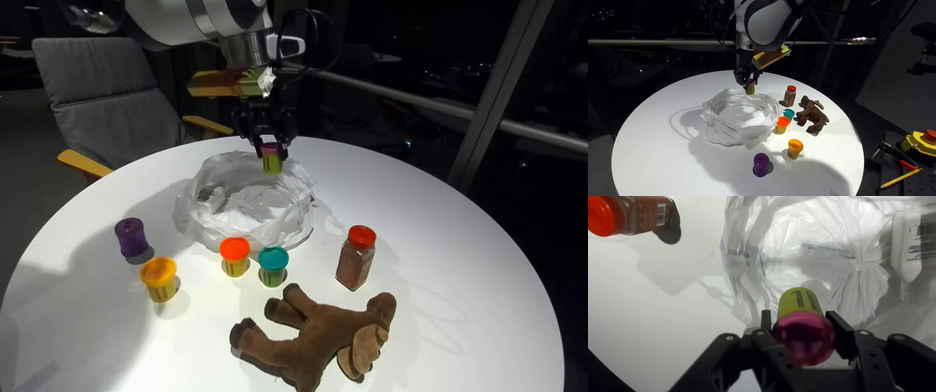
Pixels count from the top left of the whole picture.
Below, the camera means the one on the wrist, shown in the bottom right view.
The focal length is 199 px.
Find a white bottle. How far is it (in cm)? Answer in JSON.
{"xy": [910, 245], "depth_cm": 22.9}
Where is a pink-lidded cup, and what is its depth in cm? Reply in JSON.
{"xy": [801, 305], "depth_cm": 15.5}
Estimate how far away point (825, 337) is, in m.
0.140
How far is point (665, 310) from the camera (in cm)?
39.2
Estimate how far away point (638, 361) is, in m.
0.483
